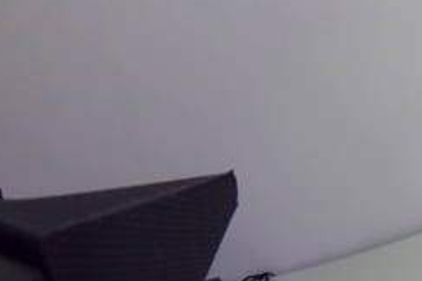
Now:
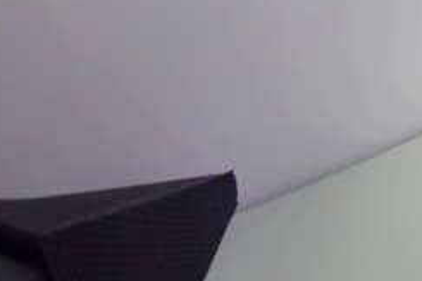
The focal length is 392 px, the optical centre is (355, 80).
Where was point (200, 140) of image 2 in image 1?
[274, 197]
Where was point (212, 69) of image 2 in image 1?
[289, 130]
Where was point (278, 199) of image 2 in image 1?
[351, 258]
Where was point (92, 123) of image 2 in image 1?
[160, 171]
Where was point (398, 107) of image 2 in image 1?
out of view
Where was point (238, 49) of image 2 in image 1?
[317, 111]
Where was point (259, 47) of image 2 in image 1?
[339, 110]
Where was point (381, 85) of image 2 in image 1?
out of view
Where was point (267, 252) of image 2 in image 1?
out of view
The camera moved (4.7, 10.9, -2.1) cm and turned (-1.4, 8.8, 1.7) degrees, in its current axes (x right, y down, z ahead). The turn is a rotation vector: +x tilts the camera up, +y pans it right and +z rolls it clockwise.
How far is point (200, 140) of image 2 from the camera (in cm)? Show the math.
In image 1: (274, 197)
Lens distortion: too large to triangulate
Depth ≈ 78.7 cm
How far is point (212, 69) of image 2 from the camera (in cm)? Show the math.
In image 1: (289, 130)
Lens distortion: too large to triangulate
Depth ≈ 77.0 cm
